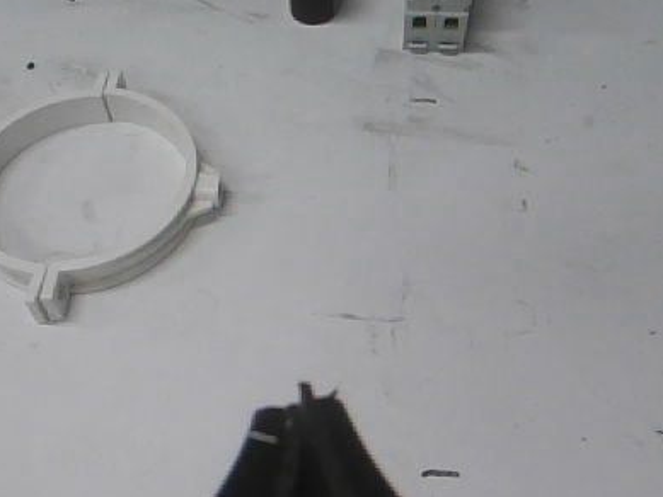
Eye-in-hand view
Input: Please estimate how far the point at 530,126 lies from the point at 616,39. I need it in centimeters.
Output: ~8.8 centimeters
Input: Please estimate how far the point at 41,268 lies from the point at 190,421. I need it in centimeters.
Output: ~10.2 centimeters
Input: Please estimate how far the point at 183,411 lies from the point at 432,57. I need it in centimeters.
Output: ~25.5 centimeters
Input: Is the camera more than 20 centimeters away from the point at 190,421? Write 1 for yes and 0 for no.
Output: 1
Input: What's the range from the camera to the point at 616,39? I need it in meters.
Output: Estimated at 0.499 meters.
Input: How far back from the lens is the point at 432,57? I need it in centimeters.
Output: Depth: 49.4 centimeters.
